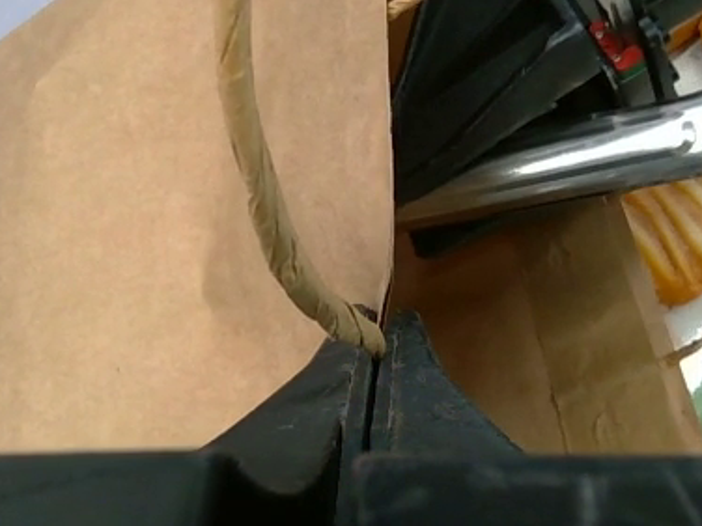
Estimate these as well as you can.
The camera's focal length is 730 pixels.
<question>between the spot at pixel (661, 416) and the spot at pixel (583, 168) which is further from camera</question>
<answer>the spot at pixel (661, 416)</answer>
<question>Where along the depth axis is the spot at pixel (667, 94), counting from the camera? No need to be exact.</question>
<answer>0.20 metres</answer>
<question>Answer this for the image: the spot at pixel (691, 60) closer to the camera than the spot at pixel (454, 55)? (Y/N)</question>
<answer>N</answer>
